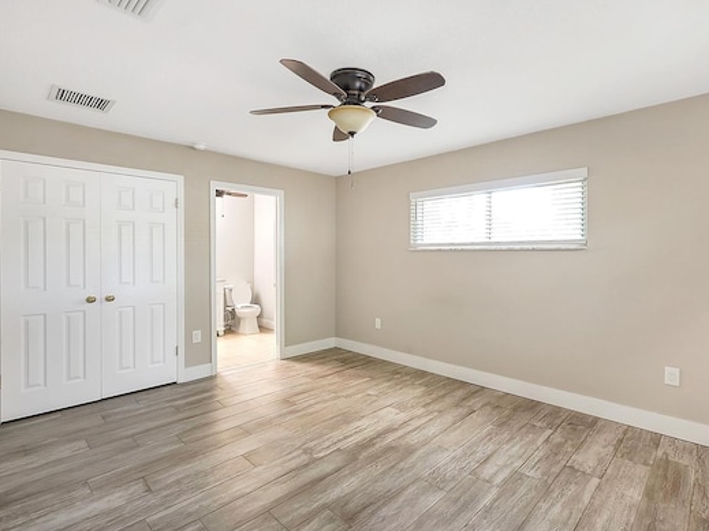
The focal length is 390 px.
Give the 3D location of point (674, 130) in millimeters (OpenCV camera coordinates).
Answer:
(2317, -978, 2633)

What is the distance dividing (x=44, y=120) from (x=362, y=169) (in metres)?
3.11

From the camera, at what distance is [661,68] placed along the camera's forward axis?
222cm

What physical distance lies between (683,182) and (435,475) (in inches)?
104

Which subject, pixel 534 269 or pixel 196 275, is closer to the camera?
pixel 534 269

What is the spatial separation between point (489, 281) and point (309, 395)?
6.78ft

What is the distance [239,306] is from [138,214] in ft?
10.6

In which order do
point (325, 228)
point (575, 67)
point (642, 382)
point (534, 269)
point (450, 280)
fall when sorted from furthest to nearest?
point (325, 228)
point (450, 280)
point (534, 269)
point (642, 382)
point (575, 67)

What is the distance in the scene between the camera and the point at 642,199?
277cm

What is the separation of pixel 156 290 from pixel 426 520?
10.8 feet

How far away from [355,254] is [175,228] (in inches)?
85.6

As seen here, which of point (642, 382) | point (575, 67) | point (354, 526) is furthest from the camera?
point (642, 382)

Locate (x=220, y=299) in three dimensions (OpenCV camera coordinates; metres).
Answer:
(-2.26, 0.59, 6.87)

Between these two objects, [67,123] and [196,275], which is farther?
[196,275]

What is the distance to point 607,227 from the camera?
9.72 ft

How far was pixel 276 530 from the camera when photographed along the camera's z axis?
75.2 inches

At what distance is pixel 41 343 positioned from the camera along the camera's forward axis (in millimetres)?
3436

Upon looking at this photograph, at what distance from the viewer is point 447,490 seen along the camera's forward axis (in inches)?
85.2

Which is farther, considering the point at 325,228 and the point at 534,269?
the point at 325,228

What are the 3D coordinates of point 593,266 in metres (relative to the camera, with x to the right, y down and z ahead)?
(1.98, 0.01, 3.05)

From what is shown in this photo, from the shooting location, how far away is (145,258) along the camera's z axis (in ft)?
12.9

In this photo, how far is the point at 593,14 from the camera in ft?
5.79

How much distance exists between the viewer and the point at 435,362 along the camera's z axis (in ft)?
14.1
